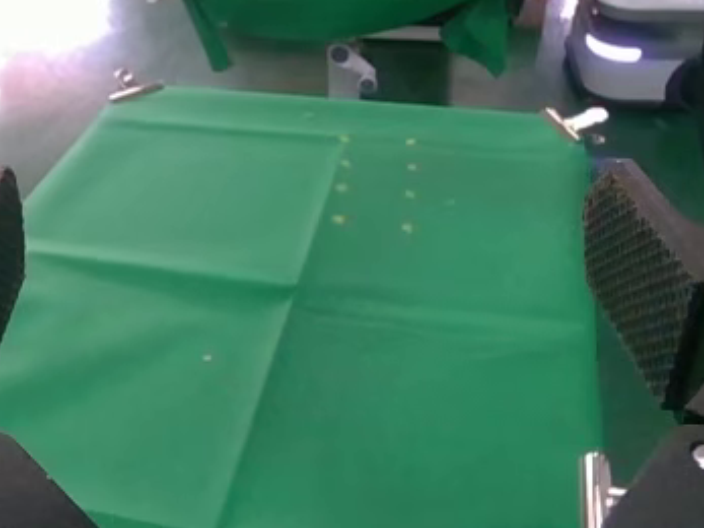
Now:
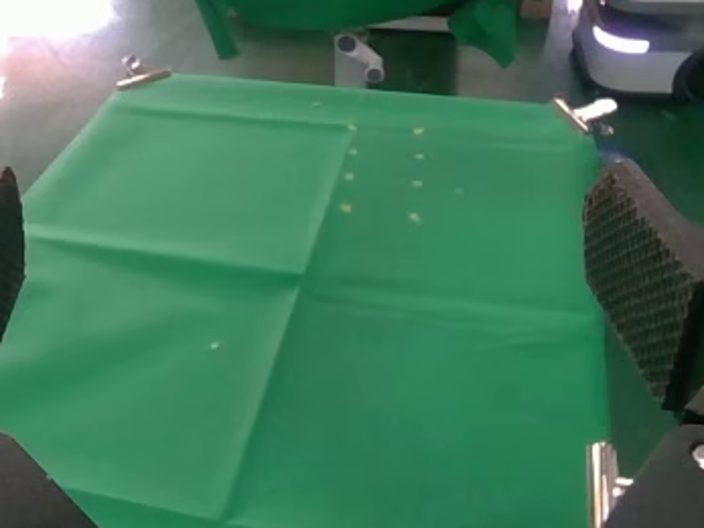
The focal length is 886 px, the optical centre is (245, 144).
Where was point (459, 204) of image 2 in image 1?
[451, 214]
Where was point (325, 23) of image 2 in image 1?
[318, 33]
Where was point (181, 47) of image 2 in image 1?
[175, 59]
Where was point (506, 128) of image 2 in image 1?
[498, 138]
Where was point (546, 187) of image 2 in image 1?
[538, 197]
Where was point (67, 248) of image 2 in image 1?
[61, 262]
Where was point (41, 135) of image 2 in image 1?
[36, 147]
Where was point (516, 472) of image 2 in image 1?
[509, 482]
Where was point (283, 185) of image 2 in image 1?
[275, 197]
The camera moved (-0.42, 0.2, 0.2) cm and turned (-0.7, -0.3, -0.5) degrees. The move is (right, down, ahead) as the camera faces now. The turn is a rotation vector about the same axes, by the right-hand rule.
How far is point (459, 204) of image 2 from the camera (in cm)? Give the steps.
Match in image 1: (451, 214)
Lens distortion: small
Without the rotation = (451, 214) rotated by (0.7, 0.3, 0.5) degrees = (455, 205)
Parallax in x = 455 − 459 = -4 px, too small to triangulate
Depth by eye ≈ 96.3 cm
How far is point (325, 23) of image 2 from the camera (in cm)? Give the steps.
Match in image 1: (318, 33)
Lens distortion: small
Without the rotation = (318, 33) rotated by (0.7, 0.3, 0.5) degrees = (324, 23)
Parallax in x = 324 − 325 = -1 px, too small to triangulate
Depth by eye ≈ 166.3 cm
